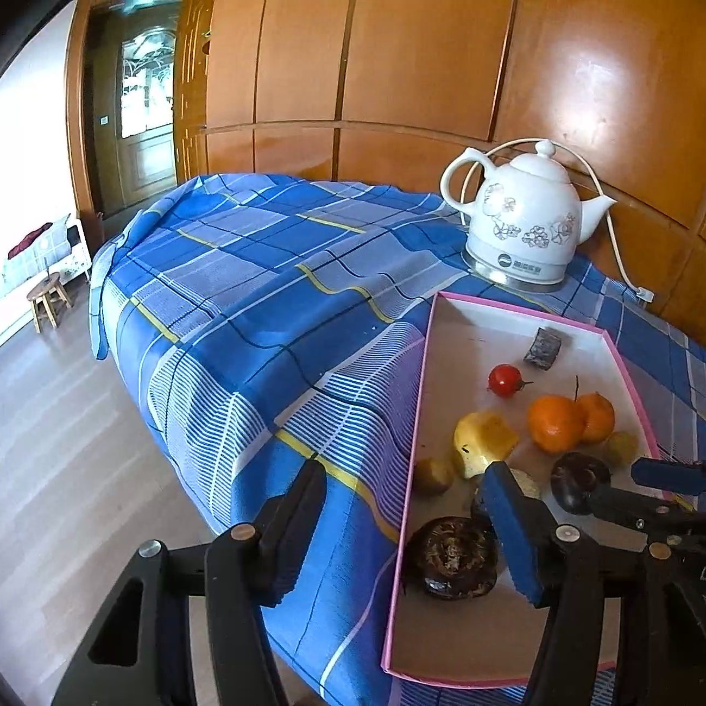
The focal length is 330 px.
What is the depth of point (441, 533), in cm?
15.6
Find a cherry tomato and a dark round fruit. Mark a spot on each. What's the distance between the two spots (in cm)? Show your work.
Cherry tomato: at (504, 380), depth ≈ 24.8 cm
Dark round fruit: at (576, 474), depth ≈ 18.4 cm
Offset in the image plane ≈ 6.7 cm
Depth offset = 24.8 - 18.4 = 6.4 cm
Total distance = √(offset in the image plane² + depth offset²) = √(6.7² + 6.4²) = 9.3 cm
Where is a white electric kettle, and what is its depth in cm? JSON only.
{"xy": [528, 216], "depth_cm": 34.3}
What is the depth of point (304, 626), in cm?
13.1
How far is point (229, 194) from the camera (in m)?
0.582
